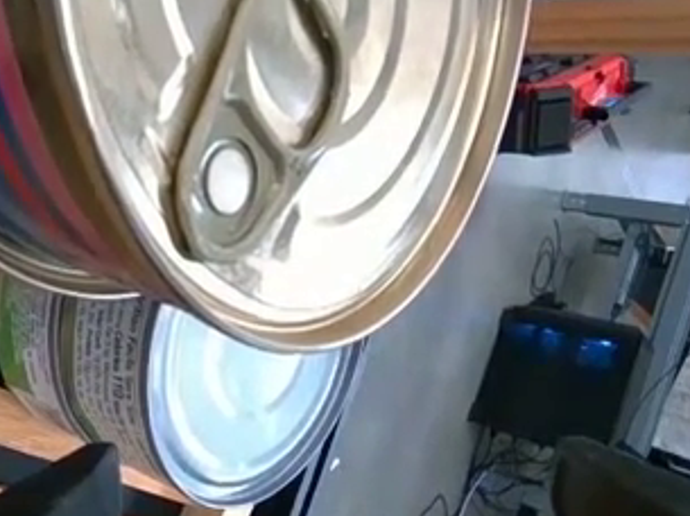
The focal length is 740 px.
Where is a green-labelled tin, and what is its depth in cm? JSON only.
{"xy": [145, 379], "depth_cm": 15.9}
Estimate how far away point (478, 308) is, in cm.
247.6
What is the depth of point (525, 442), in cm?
256.6
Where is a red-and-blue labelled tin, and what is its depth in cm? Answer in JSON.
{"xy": [191, 105], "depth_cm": 7.3}
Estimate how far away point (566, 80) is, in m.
1.653
